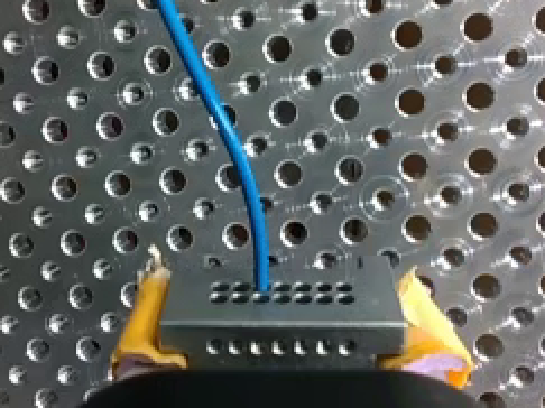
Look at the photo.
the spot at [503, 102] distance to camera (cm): 20.4
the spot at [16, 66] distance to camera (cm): 23.1
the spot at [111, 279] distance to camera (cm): 24.1
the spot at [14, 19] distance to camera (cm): 22.8
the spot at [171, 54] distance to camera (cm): 22.0
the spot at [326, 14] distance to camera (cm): 20.8
